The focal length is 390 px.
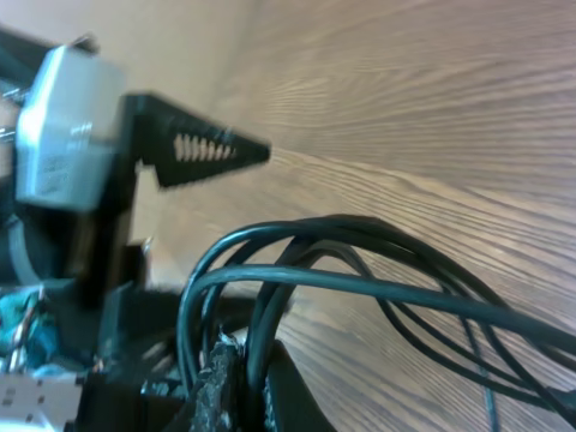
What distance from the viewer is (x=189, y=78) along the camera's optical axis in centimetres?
93.9

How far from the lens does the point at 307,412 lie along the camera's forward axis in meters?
0.061

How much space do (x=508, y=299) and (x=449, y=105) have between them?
0.197 metres

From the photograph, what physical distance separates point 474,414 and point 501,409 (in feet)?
0.058

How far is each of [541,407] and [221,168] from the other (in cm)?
24.1

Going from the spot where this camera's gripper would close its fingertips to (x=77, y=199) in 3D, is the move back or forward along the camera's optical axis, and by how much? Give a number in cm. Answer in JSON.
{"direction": "forward", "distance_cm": 6.0}

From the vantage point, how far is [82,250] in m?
0.170

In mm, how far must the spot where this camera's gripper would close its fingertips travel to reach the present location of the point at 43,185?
107

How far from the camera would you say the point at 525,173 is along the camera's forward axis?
0.305 meters

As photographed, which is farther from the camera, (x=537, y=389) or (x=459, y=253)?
(x=459, y=253)

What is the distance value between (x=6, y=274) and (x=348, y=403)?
29.0cm

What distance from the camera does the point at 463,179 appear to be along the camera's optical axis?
0.344m

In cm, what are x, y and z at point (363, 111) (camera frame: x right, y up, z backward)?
(9.3, 13.1, -49.2)

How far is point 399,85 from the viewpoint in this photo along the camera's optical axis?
17.98 inches

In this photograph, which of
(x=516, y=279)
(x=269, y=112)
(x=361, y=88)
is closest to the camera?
(x=516, y=279)

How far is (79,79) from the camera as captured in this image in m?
0.126

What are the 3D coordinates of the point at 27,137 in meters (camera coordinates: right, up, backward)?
(-0.085, 0.026, -0.121)

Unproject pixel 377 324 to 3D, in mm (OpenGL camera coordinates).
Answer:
(79, -97, -355)

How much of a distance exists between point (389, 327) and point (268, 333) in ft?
0.941

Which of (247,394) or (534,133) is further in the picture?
(534,133)

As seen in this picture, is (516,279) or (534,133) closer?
(516,279)

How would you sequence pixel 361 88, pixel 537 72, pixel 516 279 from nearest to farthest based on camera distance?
pixel 516 279 → pixel 537 72 → pixel 361 88

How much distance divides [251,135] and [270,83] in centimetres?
11.1

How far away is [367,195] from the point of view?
427 millimetres

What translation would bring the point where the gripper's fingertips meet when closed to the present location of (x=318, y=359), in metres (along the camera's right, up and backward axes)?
(0.037, -0.109, -0.298)

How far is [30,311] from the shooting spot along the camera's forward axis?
2.204m

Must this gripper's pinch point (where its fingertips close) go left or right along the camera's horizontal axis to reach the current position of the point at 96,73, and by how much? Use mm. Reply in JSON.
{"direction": "left", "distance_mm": 60}
